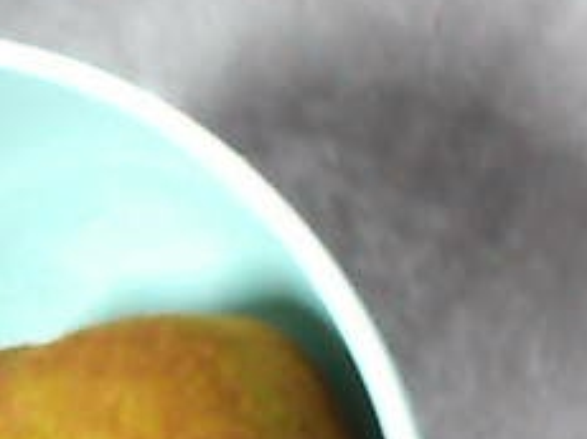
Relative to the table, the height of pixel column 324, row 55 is 0.000 m.
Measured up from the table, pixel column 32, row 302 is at 0.024 m.
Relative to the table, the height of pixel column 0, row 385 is 0.055 m.
